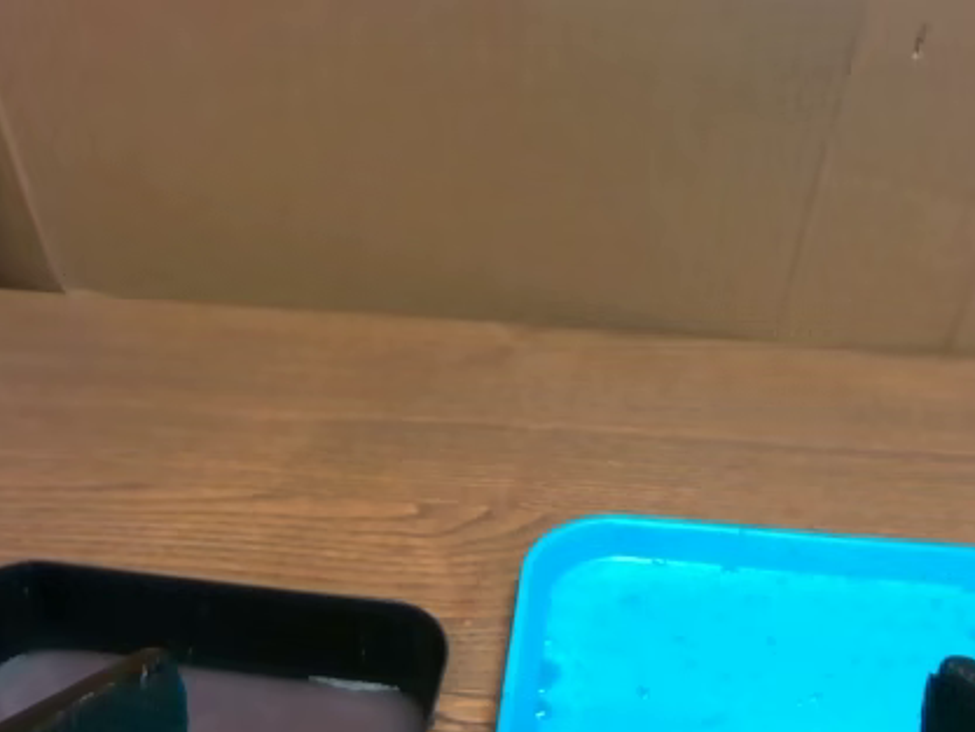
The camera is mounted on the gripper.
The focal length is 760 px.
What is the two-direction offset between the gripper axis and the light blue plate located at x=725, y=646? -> Right 7.4 centimeters, then down 15.6 centimeters
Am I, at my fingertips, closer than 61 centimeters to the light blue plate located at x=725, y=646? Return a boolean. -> True
